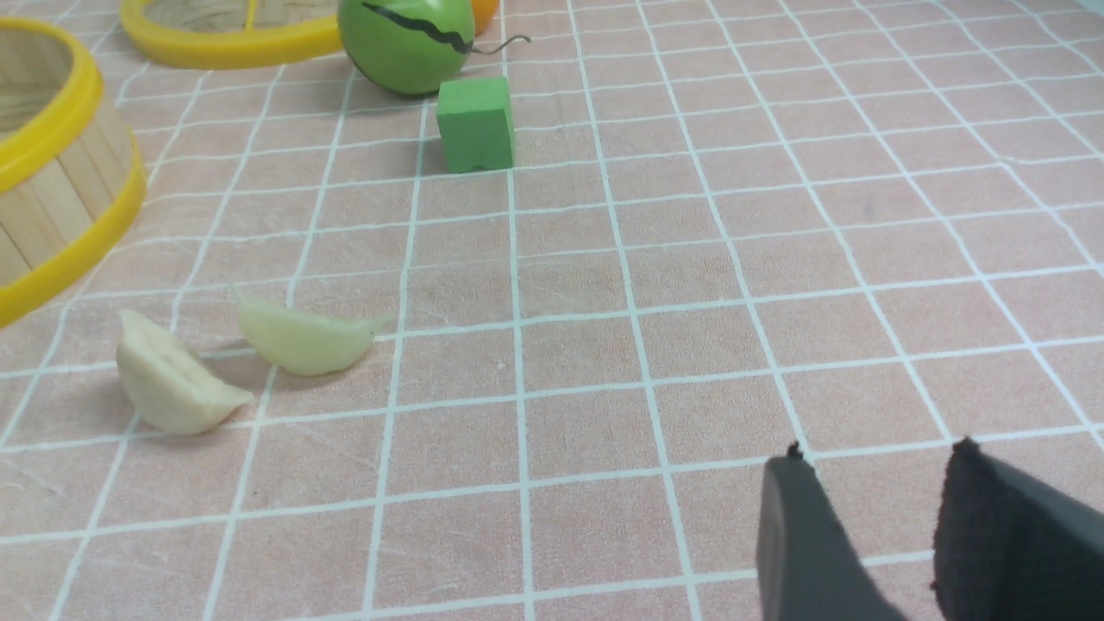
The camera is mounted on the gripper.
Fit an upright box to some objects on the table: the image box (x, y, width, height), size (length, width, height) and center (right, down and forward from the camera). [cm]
garlic clove: [231, 285, 164, 92]; [5.6, 2.0, 2.7]; [-9.1, 1.2, 30.4] cm

